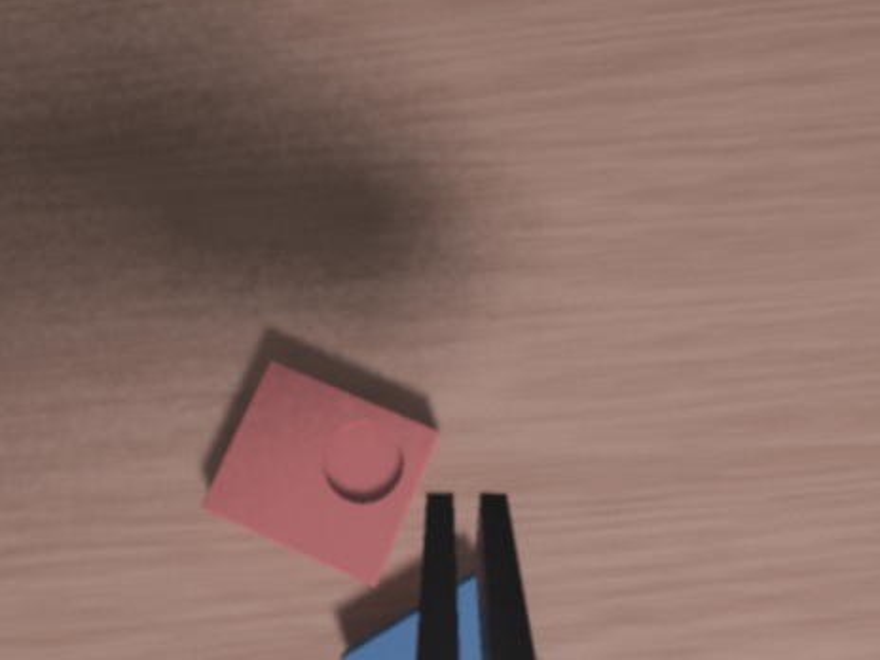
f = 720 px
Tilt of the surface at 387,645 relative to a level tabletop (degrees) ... 1
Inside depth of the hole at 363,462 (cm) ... 0.4
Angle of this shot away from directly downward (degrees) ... 12
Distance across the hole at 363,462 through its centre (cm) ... 2.6
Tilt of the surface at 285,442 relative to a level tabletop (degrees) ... 0
